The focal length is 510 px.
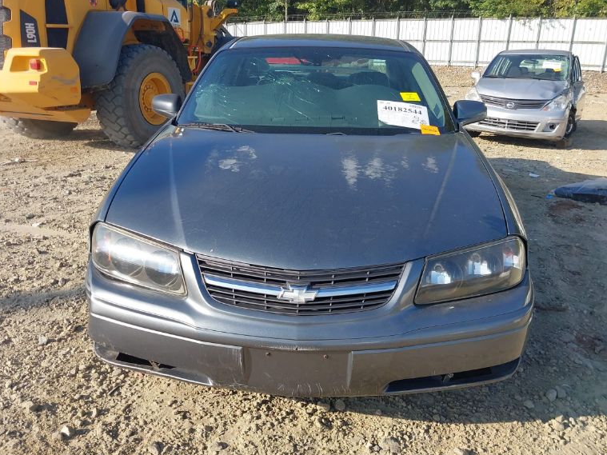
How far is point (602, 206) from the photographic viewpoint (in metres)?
5.08

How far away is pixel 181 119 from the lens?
9.98 ft

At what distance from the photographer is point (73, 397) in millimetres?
2267

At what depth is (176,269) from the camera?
1.90 meters

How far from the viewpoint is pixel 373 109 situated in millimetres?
3086

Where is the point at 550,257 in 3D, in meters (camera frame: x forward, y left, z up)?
(3.87, -1.85, -0.23)

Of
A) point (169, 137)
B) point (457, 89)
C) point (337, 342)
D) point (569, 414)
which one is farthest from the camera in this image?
point (457, 89)

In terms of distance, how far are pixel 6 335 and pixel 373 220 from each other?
6.75 ft

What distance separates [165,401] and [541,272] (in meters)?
2.68

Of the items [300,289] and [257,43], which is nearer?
[300,289]

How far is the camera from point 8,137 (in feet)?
24.1

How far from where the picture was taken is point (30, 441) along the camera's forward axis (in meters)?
2.01

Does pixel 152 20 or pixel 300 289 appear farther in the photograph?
pixel 152 20

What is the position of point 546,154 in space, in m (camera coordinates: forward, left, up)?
(7.60, -3.57, 1.07)

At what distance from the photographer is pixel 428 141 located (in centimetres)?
281

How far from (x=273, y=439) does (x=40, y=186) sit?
414 cm

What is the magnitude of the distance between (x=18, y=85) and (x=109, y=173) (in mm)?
1214

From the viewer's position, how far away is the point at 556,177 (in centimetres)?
618

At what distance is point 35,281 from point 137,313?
1731 mm

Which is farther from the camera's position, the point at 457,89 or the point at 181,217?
the point at 457,89

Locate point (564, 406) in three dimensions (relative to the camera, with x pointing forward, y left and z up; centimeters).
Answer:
(233, -117, -80)

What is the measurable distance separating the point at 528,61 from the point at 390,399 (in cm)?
847

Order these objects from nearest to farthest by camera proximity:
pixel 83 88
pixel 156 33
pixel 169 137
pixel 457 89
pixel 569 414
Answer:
1. pixel 569 414
2. pixel 169 137
3. pixel 83 88
4. pixel 156 33
5. pixel 457 89
